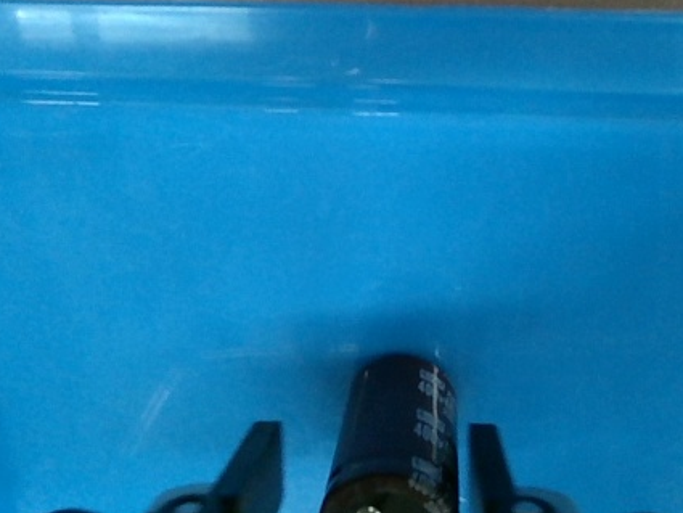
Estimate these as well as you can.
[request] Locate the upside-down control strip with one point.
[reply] not in view
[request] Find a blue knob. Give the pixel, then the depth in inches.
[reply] not visible
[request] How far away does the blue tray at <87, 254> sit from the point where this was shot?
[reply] 6.7 inches
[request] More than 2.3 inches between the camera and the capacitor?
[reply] yes
